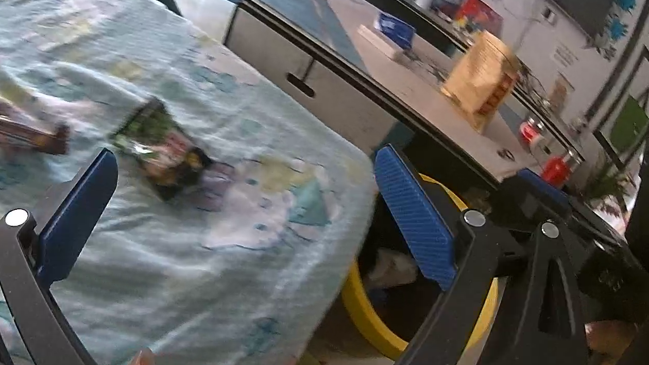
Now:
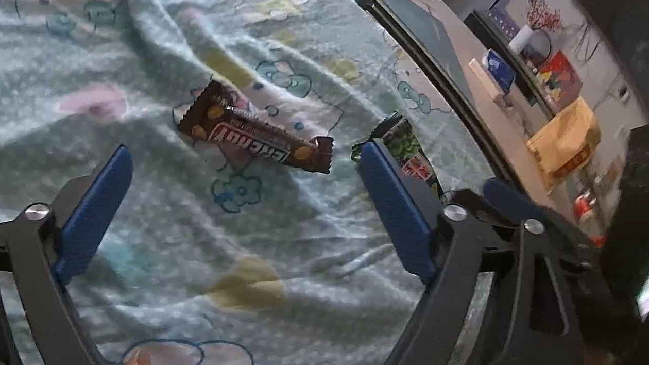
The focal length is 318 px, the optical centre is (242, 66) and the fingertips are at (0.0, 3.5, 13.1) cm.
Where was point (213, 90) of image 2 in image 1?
out of view
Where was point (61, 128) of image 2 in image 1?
out of view
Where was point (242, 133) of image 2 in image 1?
[3, 132]
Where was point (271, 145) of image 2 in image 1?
[18, 137]
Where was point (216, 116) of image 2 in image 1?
out of view
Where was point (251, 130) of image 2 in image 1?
[7, 129]
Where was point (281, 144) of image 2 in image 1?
[24, 135]
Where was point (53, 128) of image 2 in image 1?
out of view
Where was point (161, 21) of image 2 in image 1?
out of view
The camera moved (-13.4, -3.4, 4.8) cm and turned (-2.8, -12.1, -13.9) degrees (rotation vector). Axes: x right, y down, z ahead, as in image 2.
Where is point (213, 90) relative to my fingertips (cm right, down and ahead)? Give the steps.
Same point in image 1: out of view, so can't triangulate
Depth by eye ≈ 16.3 cm
Right of the camera = (x − centre x) × depth ÷ focal length = (213 − 242) × 16.3 ÷ 318 = -1.5 cm
Down from the camera = (y − centre y) × depth ÷ focal length = (90 − 66) × 16.3 ÷ 318 = 1.2 cm
Offset = (right, down, depth) − fingertips = (-1.5, 1.2, 16.3) − (0.0, 3.5, 13.1) = (-1.5, -2.3, 3.2) cm
Is that point where the fingertips would close? no
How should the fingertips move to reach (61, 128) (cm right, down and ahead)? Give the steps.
Same point in image 1: out of view, so can't triangulate
Depth by eye ≈ 13.4 cm
Right of the camera ≈ -8.8 cm
Down from the camera ≈ 3.0 cm
Offset = (right, down, depth) − fingertips = (-8.8, 3.0, 13.4) − (0.0, 3.5, 13.1) = (-8.8, -0.5, 0.3) cm
Is that point where the fingertips would close? no
